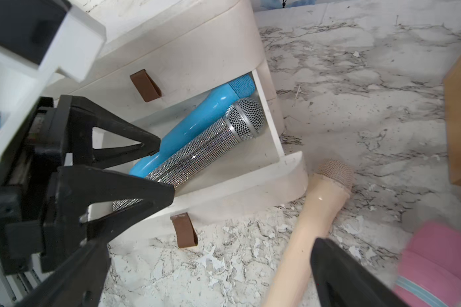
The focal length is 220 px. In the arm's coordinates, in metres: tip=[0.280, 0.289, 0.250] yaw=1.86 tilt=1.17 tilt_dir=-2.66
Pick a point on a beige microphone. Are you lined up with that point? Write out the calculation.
Beige microphone: pixel (330, 183)
Going straight down, the gripper lands at: (283, 291)
Offset right in the picture ~ 0.079 m
Offset up in the picture ~ 0.096 m
Picture right, in the arm's axes = (cos(yaw), sin(yaw)) = (cos(1.86), sin(1.86)) = (-0.285, 0.958)
Picture up, in the arm's axes = (-sin(yaw), cos(yaw)) = (-0.958, -0.285)
Move = offset right * picture right + offset up * picture up = 0.079 * (-0.285, 0.958) + 0.096 * (-0.958, -0.285) = (-0.114, 0.048) m
New position = tip + move = (0.280, 0.289) + (-0.114, 0.048) = (0.166, 0.337) m
Distance to move = sqrt((-0.114)**2 + 0.048**2) = 0.124 m
Lined up (within 0.02 m)? 0.124 >= 0.02, so no
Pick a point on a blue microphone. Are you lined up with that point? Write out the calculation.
Blue microphone: pixel (240, 88)
Going straight down, the gripper lands at: (283, 291)
Offset right in the picture ~ 0.006 m, ignoring height (the point only appears left of the landing spot because of the viewpoint)
Offset up in the picture ~ 0.182 m
Picture right, in the arm's axes = (cos(yaw), sin(yaw)) = (cos(1.86), sin(1.86)) = (-0.285, 0.958)
Picture up, in the arm's axes = (-sin(yaw), cos(yaw)) = (-0.958, -0.285)
Move = offset right * picture right + offset up * picture up = 0.006 * (-0.285, 0.958) + 0.182 * (-0.958, -0.285) = (-0.176, -0.046) m
New position = tip + move = (0.280, 0.289) + (-0.176, -0.046) = (0.104, 0.243) m
Distance to move = sqrt((-0.176)**2 + (-0.046)**2) = 0.182 m
Lined up (within 0.02 m)? 0.182 >= 0.02, so no
